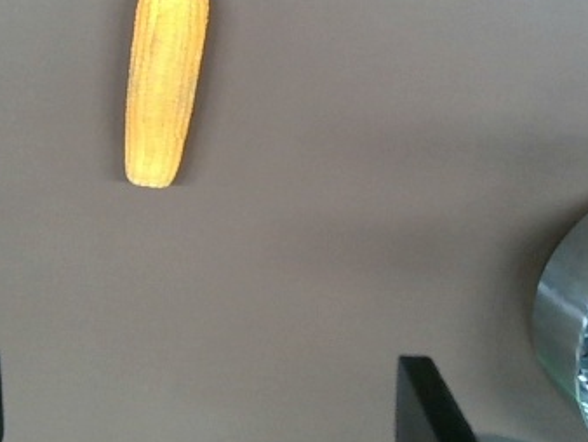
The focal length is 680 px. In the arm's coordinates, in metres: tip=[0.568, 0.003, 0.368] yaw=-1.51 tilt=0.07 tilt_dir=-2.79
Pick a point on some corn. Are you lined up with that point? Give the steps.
Corn: pixel (173, 6)
Spot straight below the gripper: (220, 114)
Offset right in the picture ~ -0.031 m
Offset up in the picture ~ 0.084 m
Picture right, in the arm's axes = (cos(yaw), sin(yaw)) = (cos(-1.51), sin(-1.51)) = (0.061, -0.998)
Picture up, in the arm's axes = (-sin(yaw), cos(yaw)) = (0.998, 0.061)
Move = offset right * picture right + offset up * picture up = -0.031 * (0.061, -0.998) + 0.084 * (0.998, 0.061) = (0.082, 0.036) m
Target = tip + move = (0.568, 0.003) + (0.082, 0.036) = (0.650, 0.039) m
Length of the move = sqrt(0.082**2 + 0.036**2) = 0.090 m
Lined up (within 0.02 m)? 0.090 >= 0.02, so no
